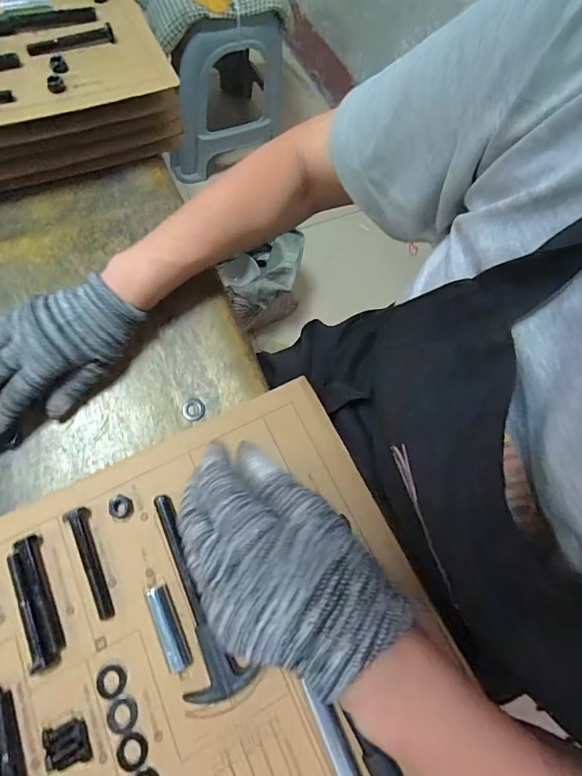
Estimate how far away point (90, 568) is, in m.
0.294
